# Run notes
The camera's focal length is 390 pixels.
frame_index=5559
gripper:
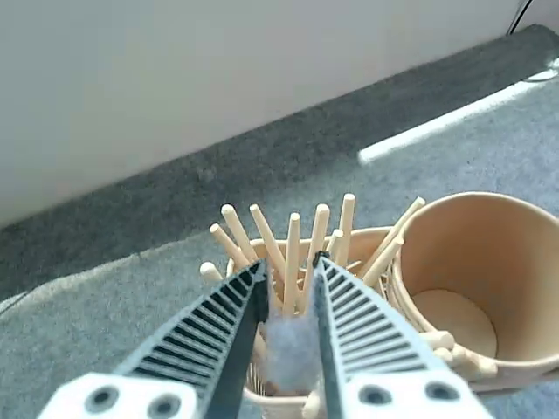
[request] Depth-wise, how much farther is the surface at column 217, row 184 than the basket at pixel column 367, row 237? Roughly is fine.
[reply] 23 centimetres
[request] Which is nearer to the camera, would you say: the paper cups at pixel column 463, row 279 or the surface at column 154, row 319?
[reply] the paper cups at pixel column 463, row 279
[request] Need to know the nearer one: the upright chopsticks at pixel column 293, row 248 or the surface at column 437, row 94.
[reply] the upright chopsticks at pixel column 293, row 248
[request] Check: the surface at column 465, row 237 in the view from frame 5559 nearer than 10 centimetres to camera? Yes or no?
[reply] no
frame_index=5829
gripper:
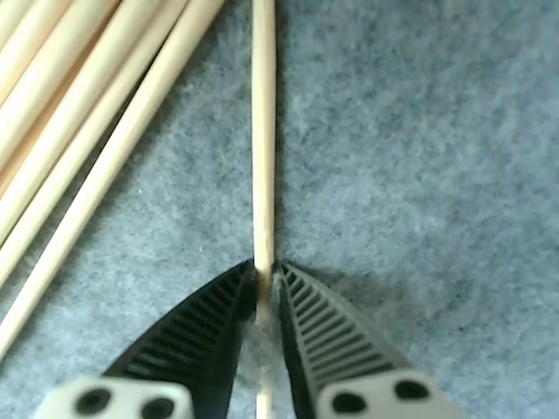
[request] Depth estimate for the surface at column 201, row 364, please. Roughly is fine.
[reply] 9 centimetres
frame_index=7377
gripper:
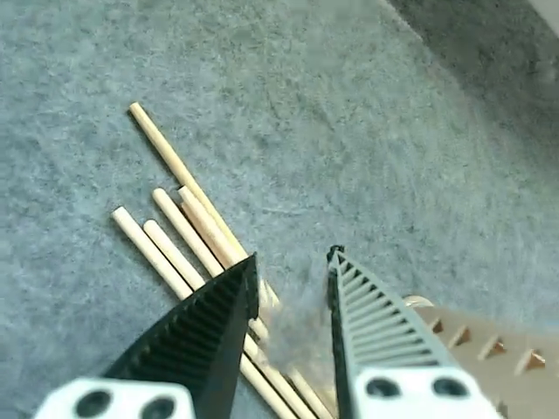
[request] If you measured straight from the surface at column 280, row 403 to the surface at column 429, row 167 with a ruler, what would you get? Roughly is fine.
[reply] 16 centimetres
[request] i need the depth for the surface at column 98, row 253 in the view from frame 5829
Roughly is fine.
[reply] 12 centimetres
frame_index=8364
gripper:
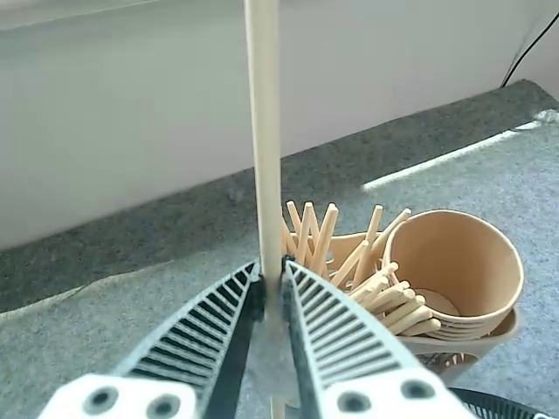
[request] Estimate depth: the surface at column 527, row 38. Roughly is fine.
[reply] 59 centimetres
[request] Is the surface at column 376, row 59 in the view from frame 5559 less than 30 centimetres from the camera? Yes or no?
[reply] no
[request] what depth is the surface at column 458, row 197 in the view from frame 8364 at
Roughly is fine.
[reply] 50 centimetres
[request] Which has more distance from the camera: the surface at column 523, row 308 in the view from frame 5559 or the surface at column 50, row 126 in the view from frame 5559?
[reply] the surface at column 50, row 126 in the view from frame 5559
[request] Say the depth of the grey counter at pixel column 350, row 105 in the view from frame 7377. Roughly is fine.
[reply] 22 centimetres
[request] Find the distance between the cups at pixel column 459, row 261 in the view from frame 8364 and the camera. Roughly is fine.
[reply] 26 centimetres
